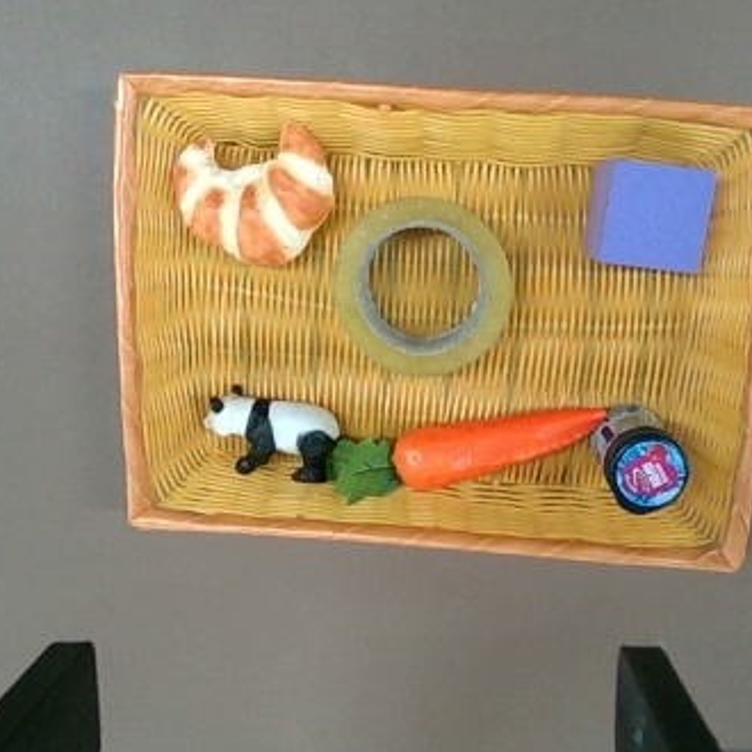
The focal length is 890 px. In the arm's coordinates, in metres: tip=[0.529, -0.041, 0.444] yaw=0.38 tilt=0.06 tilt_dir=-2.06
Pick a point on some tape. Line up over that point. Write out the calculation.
Tape: pixel (443, 354)
Spot straight below the gripper: (428, 376)
Offset right in the picture ≈ 0.010 m
Offset up in the picture ≈ 0.015 m
Picture right, in the arm's axes = (cos(yaw), sin(yaw)) = (cos(0.38), sin(0.38)) = (0.929, 0.371)
Picture up, in the arm's axes = (-sin(yaw), cos(yaw)) = (-0.371, 0.929)
Move = offset right · picture right + offset up · picture up = 0.010 · (0.929, 0.371) + 0.015 · (-0.371, 0.929) = (0.004, 0.018) m
New position = tip + move = (0.529, -0.041) + (0.004, 0.018) = (0.533, -0.023) m
Length of the move = √(0.004² + 0.018²) = 0.018 m
Lined up already (within 0.02 m)? 0.018 < 0.02, so yes
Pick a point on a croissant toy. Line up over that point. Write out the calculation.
Croissant toy: pixel (260, 208)
Spot straight below the gripper: (428, 376)
Offset right in the picture ≈ -0.100 m
Offset up in the picture ≈ 0.110 m
Picture right, in the arm's axes = (cos(yaw), sin(yaw)) = (cos(0.38), sin(0.38)) = (0.929, 0.371)
Picture up, in the arm's axes = (-sin(yaw), cos(yaw)) = (-0.371, 0.929)
Move = offset right · picture right + offset up · picture up = -0.100 · (0.929, 0.371) + 0.110 · (-0.371, 0.929) = (-0.134, 0.065) m
New position = tip + move = (0.529, -0.041) + (-0.134, 0.065) = (0.395, 0.024) m
Length of the move = √((-0.134)² + 0.065²) = 0.149 m
Lined up already (within 0.02 m)? 0.149 ≥ 0.02, so no
